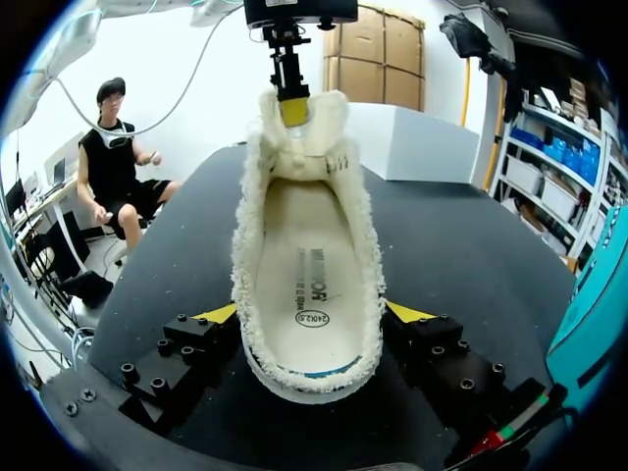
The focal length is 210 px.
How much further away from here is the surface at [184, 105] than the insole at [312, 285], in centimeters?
94.3 cm
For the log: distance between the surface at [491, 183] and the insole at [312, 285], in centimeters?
240.3 cm
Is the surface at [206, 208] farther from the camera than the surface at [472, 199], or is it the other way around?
the surface at [472, 199]
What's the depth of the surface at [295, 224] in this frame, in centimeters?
15.1 cm
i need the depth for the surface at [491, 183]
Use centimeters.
155.1 cm
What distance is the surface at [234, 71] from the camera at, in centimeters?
102.2 cm
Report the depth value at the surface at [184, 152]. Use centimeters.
126.4 cm
